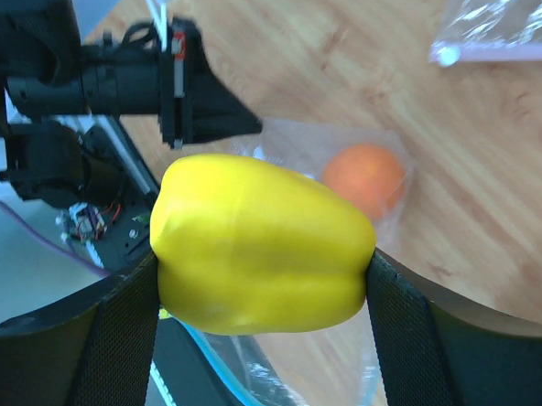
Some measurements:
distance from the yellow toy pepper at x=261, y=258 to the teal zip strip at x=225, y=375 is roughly 340 mm
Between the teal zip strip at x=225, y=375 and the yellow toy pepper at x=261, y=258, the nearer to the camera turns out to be the yellow toy pepper.
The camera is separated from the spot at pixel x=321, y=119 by 408 mm.
